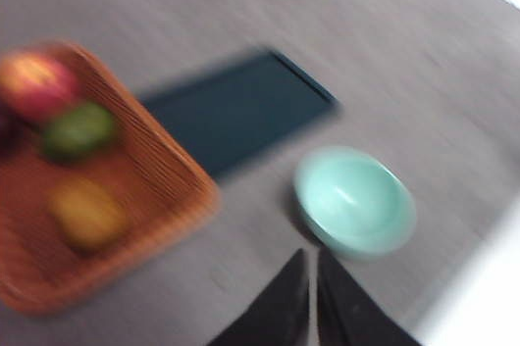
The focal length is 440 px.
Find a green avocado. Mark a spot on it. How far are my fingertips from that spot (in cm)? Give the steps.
Where the fingertips would meet: at (317, 261), depth ≈ 12.3 cm
Green avocado: at (84, 128), depth ≈ 46.8 cm
Forward = object depth - fingertip depth = 46.8 - 12.3 = 34.5 cm
Right of the fingertips ≈ -24.0 cm
Down from the fingertips ≈ -5.7 cm
Total distance = √(forward² + right² + down²) = √(34.5² + (-24.0)² + (-5.7)²) = 42.4 cm
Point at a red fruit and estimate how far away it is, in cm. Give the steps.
Pixel: (36, 85)
Edges: (14, 111), (55, 60)
Span in the image = √((55 - 14)² + (111 - 60)²) = 65 px
Actual span ≈ 7.0 cm
Distance from the camera = focal length · actual span / span in the image = 440 · 7.0 / 65 = 47.4 cm
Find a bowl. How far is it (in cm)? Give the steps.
Pixel: (355, 205)
Edges: (307, 157), (397, 247)
Span in the image = √((397 - 307)² + (247 - 157)²) = 127 px
Actual span ≈ 16.2 cm
Distance from the camera = focal length · actual span / span in the image = 440 · 16.2 / 127 = 56.1 cm
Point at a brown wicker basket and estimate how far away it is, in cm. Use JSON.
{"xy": [167, 195], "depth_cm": 48.0}
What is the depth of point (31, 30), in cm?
64.5
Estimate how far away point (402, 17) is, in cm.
88.3
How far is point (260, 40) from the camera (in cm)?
73.9
